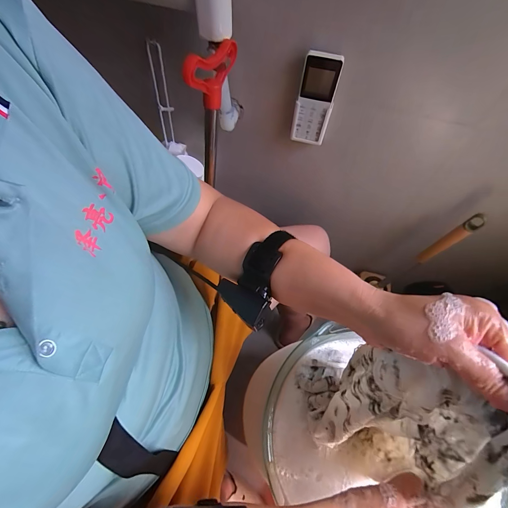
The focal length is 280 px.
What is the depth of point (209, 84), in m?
0.359
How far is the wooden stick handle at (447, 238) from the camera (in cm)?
59.5
